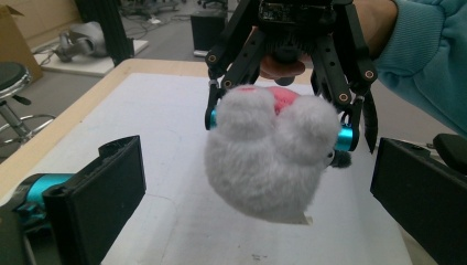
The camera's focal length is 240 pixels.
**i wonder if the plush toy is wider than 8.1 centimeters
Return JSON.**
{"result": false}

